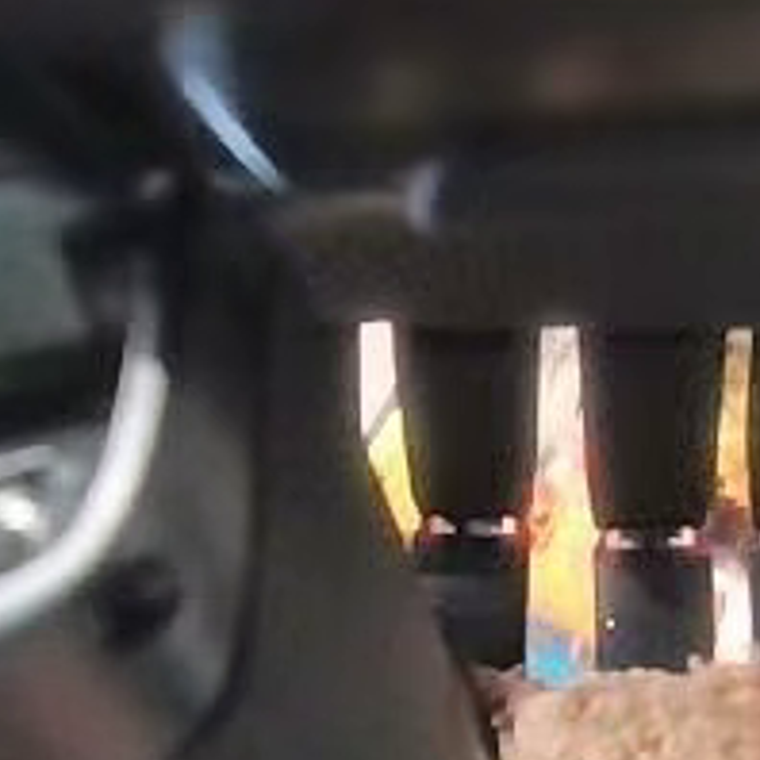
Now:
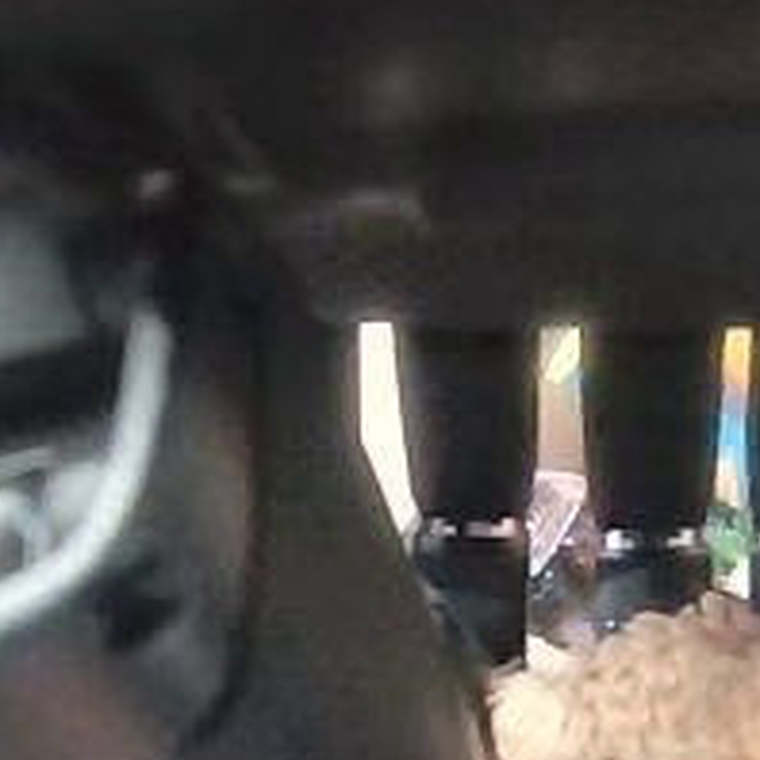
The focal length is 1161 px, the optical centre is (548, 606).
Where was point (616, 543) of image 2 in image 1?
on the gripper
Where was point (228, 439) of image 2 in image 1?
on the gripper
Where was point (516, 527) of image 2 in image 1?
on the gripper
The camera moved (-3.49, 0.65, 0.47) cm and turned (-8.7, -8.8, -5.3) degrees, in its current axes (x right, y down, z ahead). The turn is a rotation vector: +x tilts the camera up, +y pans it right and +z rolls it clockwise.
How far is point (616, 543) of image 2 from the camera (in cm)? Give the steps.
In image 1: it moves with the camera, so can't triangulate
Depth by eye ≈ 14.3 cm
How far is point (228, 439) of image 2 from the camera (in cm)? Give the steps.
In image 1: it moves with the camera, so can't triangulate
Depth by eye ≈ 5.6 cm
